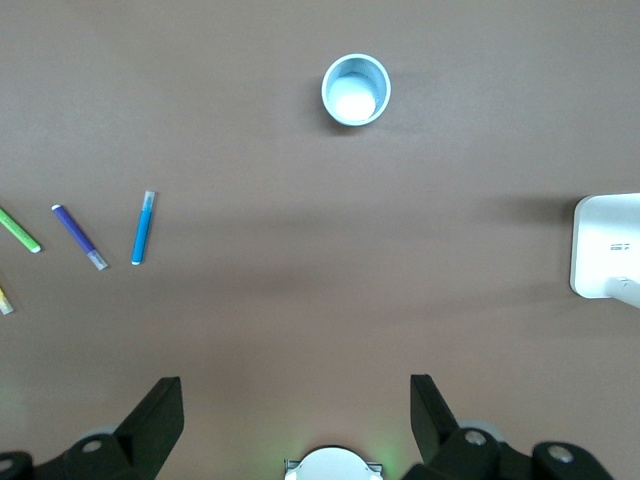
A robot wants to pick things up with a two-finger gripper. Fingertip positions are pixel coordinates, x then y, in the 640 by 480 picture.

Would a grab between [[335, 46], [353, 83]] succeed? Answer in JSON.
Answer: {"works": true}

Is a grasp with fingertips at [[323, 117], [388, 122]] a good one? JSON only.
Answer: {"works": false, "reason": "slips"}

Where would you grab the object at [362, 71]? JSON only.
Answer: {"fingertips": [[323, 73], [389, 72]]}

